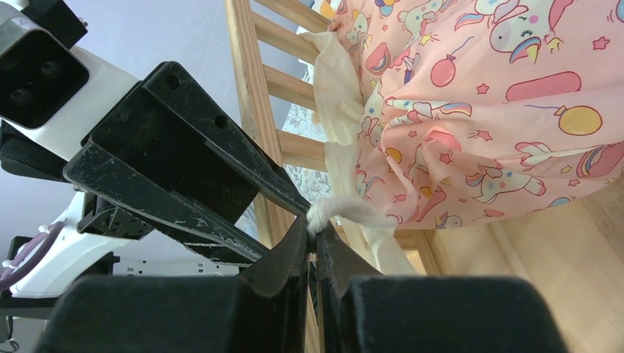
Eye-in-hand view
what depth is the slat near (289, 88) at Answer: about 13.3 inches
